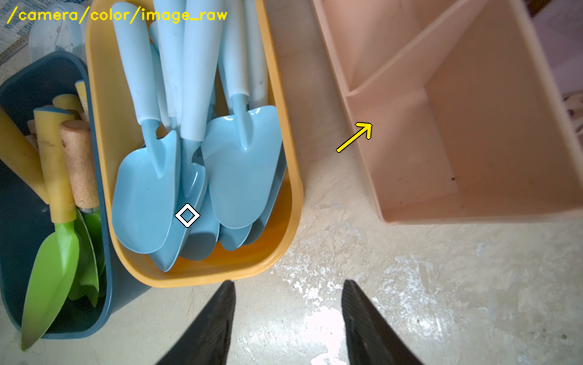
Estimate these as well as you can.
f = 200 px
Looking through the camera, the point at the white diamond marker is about 170 mm away.
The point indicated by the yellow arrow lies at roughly 171 mm from the camera.
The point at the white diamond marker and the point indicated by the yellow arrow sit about 166 mm from each other.
